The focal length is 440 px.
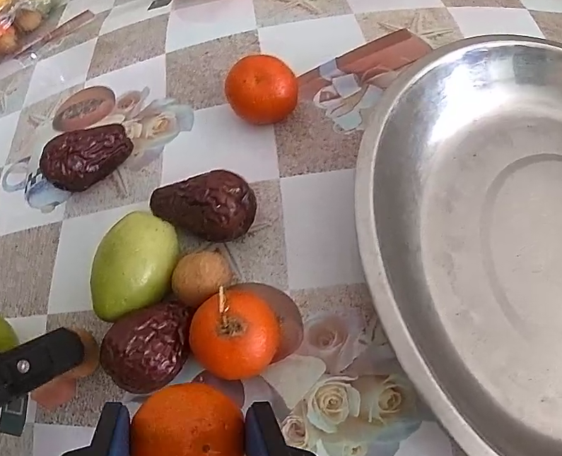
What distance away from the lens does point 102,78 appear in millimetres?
292

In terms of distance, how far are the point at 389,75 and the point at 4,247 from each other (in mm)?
262

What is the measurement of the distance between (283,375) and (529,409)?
110 millimetres

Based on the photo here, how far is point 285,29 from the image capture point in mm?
272

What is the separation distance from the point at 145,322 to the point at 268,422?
0.277 ft

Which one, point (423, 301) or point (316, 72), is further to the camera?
point (316, 72)

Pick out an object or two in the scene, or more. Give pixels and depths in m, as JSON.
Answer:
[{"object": "empty steel dish", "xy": [551, 270], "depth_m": 0.177}, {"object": "wrinkled dark date", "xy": [145, 349], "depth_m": 0.161}, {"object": "tangerine", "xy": [261, 89], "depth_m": 0.217}, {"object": "large orange", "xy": [188, 440], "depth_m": 0.103}]

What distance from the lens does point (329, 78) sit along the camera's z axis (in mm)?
249

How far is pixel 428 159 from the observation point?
20.8 centimetres

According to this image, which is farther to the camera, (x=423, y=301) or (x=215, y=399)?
(x=423, y=301)

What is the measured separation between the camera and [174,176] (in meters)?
0.24

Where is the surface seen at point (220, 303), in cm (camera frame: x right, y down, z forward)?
(-2.3, 2.8, 16.1)

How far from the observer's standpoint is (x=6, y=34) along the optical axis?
1.158ft

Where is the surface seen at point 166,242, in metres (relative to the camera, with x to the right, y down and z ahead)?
(-0.050, 0.006, 0.187)

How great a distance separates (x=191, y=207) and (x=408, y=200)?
0.10 m

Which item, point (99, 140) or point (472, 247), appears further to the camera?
point (99, 140)

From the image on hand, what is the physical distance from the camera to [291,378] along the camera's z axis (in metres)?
0.17

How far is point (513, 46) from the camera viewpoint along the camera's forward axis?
0.20 meters
